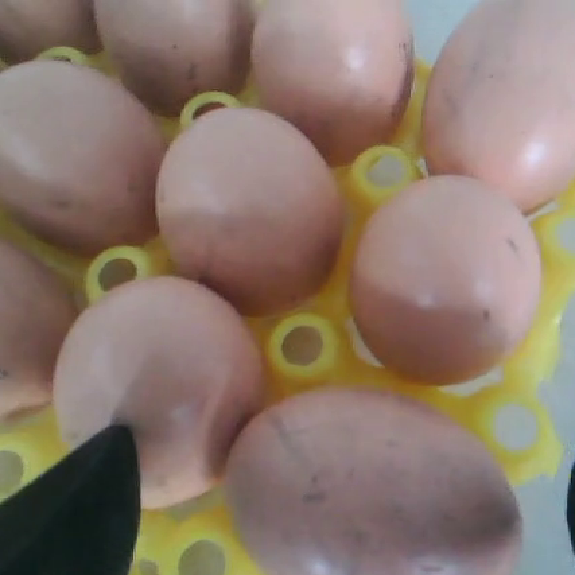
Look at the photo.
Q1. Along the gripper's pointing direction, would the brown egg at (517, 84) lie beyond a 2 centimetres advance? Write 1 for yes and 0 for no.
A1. 1

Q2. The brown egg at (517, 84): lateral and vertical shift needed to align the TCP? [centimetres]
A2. right by 4; up by 6

